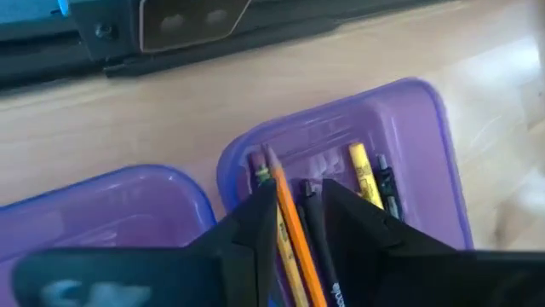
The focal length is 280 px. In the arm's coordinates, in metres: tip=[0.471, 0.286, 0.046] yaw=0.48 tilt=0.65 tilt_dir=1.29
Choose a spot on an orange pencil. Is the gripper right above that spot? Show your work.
Orange pencil: pixel (273, 163)
Spot straight below the gripper: (257, 195)
Error right in the image ≈ 0.008 m
Error up in the image ≈ 0.016 m
Image right, in the arm's axes = (cos(yaw), sin(yaw)) = (cos(0.48), sin(0.48)) = (0.887, 0.462)
Image up, in the arm's axes = (-sin(yaw), cos(yaw)) = (-0.462, 0.887)
Move = error right · image right + error up · image up = 0.008 · (0.887, 0.462) + 0.016 · (-0.462, 0.887) = (0.000, 0.018) m
Goal = tip + move = (0.471, 0.286) + (0.000, 0.018) = (0.471, 0.304) m
Distance to move = √(0.000² + 0.018²) = 0.018 m
Lined up (within 0.02 m)? 0.018 < 0.02, so yes
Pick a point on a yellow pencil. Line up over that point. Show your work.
Yellow pencil: pixel (360, 160)
Spot straight below the gripper: (257, 195)
Error right in the image ≈ 0.066 m
Error up in the image ≈ 0.019 m
Image right, in the arm's axes = (cos(yaw), sin(yaw)) = (cos(0.48), sin(0.48)) = (0.887, 0.462)
Image up, in the arm's axes = (-sin(yaw), cos(yaw)) = (-0.462, 0.887)
Move = error right · image right + error up · image up = 0.066 · (0.887, 0.462) + 0.019 · (-0.462, 0.887) = (0.050, 0.047) m
Goal = tip + move = (0.471, 0.286) + (0.050, 0.047) = (0.521, 0.333) m
Distance to move = √(0.050² + 0.047²) = 0.069 m
Lined up to begin with (within 0.02 m)? 0.069 ≥ 0.02, so no
